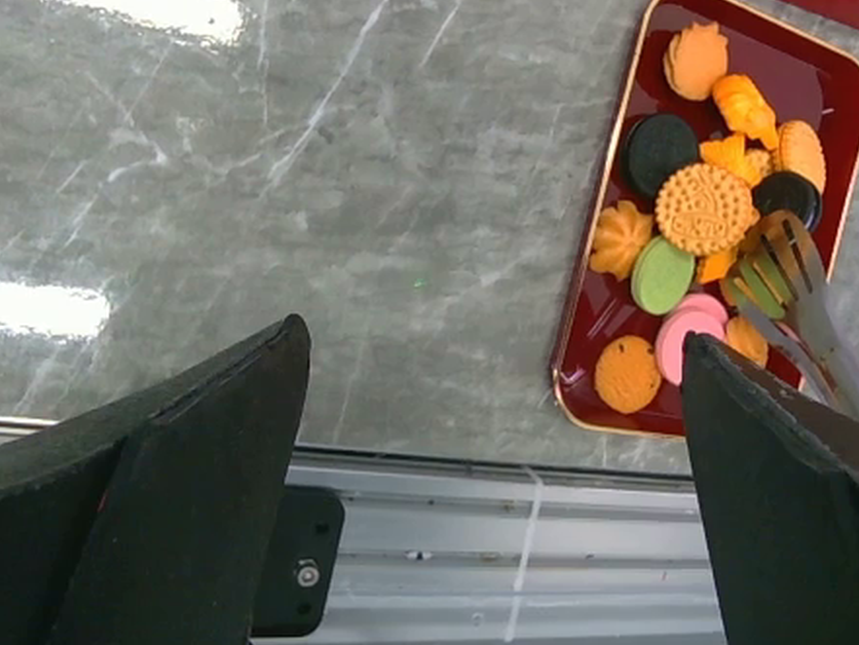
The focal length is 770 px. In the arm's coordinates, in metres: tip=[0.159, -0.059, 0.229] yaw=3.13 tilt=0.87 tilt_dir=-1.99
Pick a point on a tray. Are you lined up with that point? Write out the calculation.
Tray: at (789, 73)
Where the gripper would land if lowered straight down: (306, 244)
Gap right in the picture ~ 0.274 m
Gap up in the picture ~ 0.095 m
Picture right, in the arm's axes = (cos(yaw), sin(yaw)) = (cos(3.13), sin(3.13)) = (-1.000, 0.012)
Picture up, in the arm's axes = (-sin(yaw), cos(yaw)) = (-0.012, -1.000)
Move = gap right * picture right + gap up * picture up = 0.274 * (-1.000, 0.012) + 0.095 * (-0.012, -1.000) = (-0.275, -0.092) m
New position = tip + move = (0.159, -0.059) + (-0.275, -0.092) = (-0.116, -0.151) m
Distance to move = sqrt((-0.275)**2 + (-0.092)**2) = 0.290 m
Lined up (within 0.02 m)? 0.290 >= 0.02, so no
